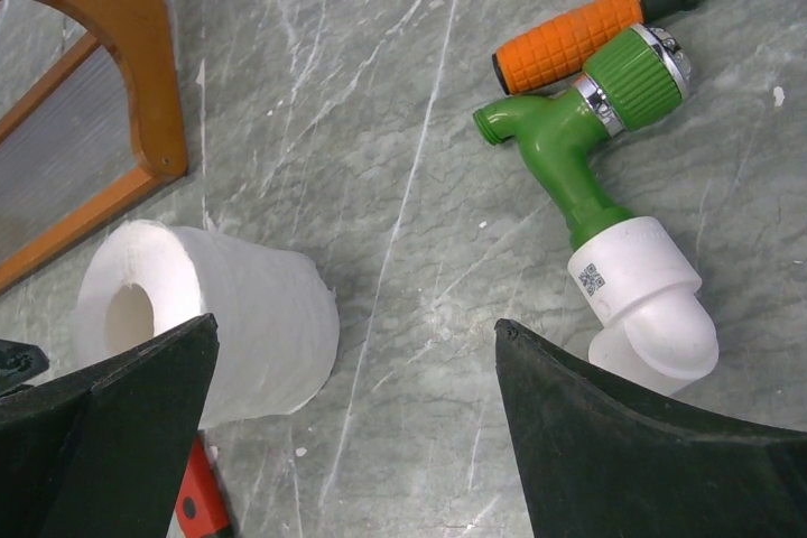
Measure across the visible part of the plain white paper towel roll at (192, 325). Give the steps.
Real size ≈ 14.0 cm
Edges: (79, 295), (333, 362)
Size in the image = √((333 − 79)² + (362 − 295)²) = 263 px
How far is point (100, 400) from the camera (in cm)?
8.7
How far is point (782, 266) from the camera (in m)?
0.187
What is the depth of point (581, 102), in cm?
20.3
